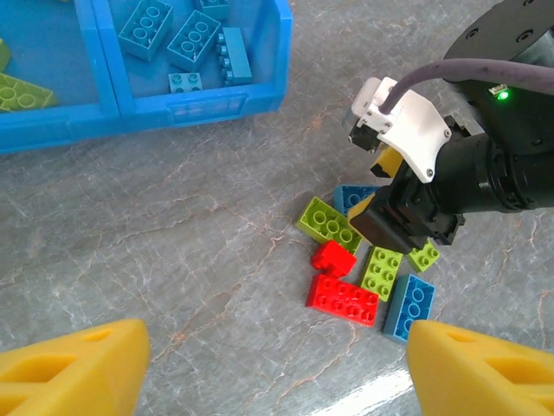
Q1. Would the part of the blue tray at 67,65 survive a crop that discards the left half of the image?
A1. no

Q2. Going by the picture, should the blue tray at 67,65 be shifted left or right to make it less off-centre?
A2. right

